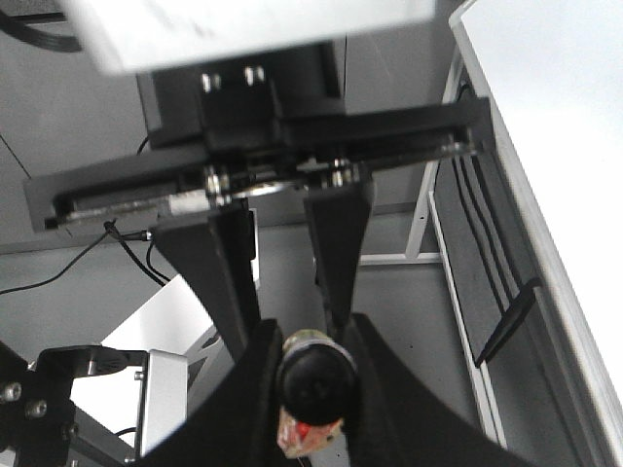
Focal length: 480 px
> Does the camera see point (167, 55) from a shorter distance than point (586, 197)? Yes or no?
Yes
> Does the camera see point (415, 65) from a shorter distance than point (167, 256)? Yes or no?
No
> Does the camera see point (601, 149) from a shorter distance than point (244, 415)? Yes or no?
No
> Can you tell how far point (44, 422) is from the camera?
The distance between the camera and point (44, 422) comes out to 0.265 m.
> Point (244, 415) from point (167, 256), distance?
The estimated distance from point (167, 256) to point (244, 415) is 0.096 m.
